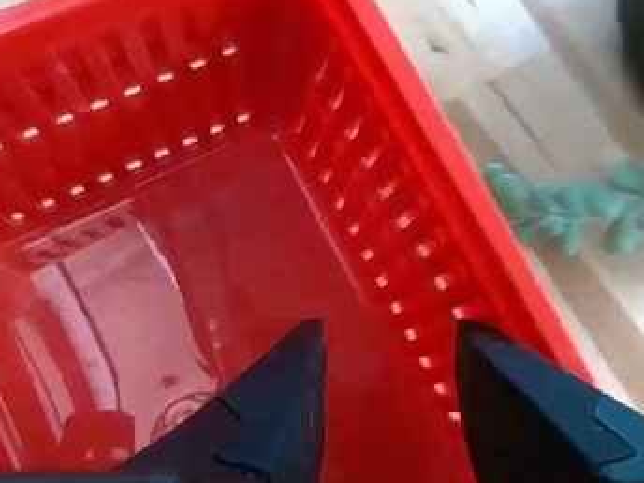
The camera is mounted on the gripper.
### Taking depth into account, what's the distance between the spot at (x=358, y=388) and the spot at (x=568, y=465)?
A) 67 millimetres
B) 136 millimetres
C) 47 millimetres
D) 96 millimetres
D

### How far does the camera sit from the spot at (x=358, y=388)?
A) 96 millimetres
B) 158 millimetres
C) 36 millimetres
D) 59 millimetres
B

### Which of the spot at (x=234, y=55) and the spot at (x=356, y=261) is the camera farther from?
A) the spot at (x=356, y=261)
B) the spot at (x=234, y=55)
A

### Range to the spot at (x=558, y=373)?
A) 177 millimetres
B) 81 millimetres
C) 37 millimetres
D) 17 millimetres
B

### The spot at (x=568, y=465) and the spot at (x=304, y=343): which is further from the camera?
A) the spot at (x=304, y=343)
B) the spot at (x=568, y=465)
A

### How far does the camera sit from the spot at (x=47, y=238)?
A) 281 millimetres
B) 159 millimetres
C) 498 millimetres
D) 89 millimetres
B

### How far is the spot at (x=356, y=261) away from the spot at (x=304, y=343)?
A) 341 millimetres
B) 156 millimetres
C) 32 millimetres
D) 71 millimetres
D

